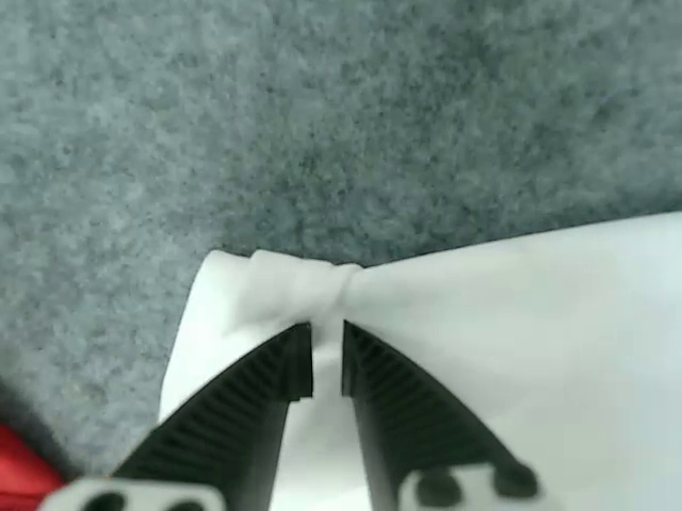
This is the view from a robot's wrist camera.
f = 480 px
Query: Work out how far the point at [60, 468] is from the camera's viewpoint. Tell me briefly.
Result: 5.6 inches or so.
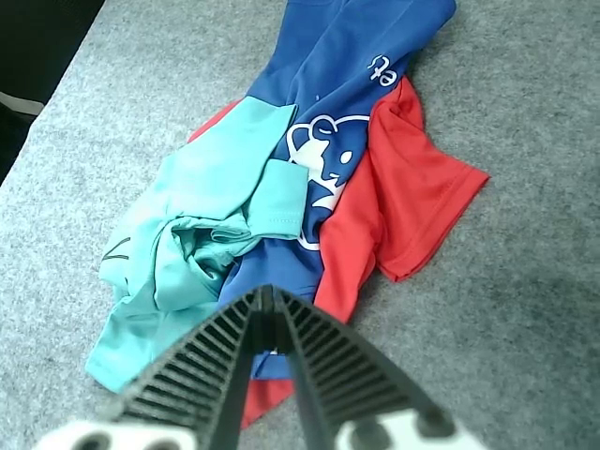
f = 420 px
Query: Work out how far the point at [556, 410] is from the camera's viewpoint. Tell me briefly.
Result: 9.8 inches or so.
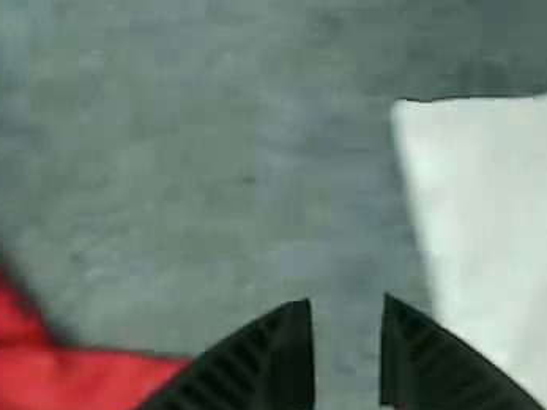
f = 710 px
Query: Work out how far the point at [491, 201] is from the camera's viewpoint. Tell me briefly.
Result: 9.7 inches or so.
